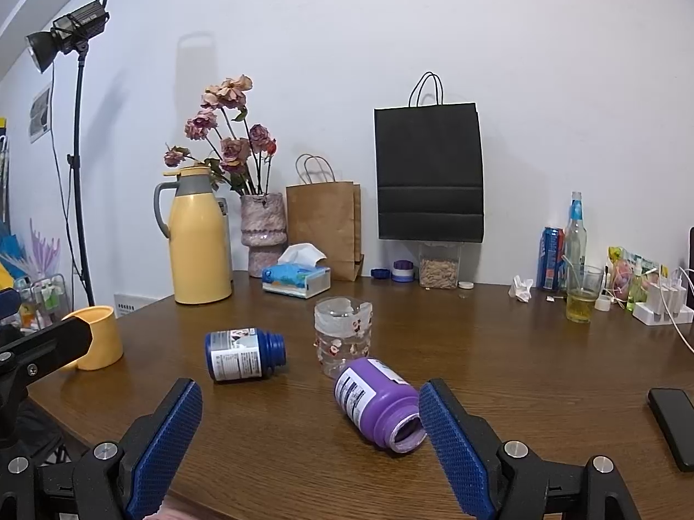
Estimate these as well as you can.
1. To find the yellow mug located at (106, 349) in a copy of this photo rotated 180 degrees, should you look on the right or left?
right
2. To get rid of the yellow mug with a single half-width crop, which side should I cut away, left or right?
left
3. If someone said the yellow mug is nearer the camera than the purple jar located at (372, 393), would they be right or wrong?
wrong
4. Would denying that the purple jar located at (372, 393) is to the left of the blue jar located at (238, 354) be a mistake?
no
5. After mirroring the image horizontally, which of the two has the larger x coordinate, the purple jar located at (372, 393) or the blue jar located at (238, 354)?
the blue jar
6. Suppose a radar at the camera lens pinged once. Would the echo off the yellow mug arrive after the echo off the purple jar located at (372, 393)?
yes
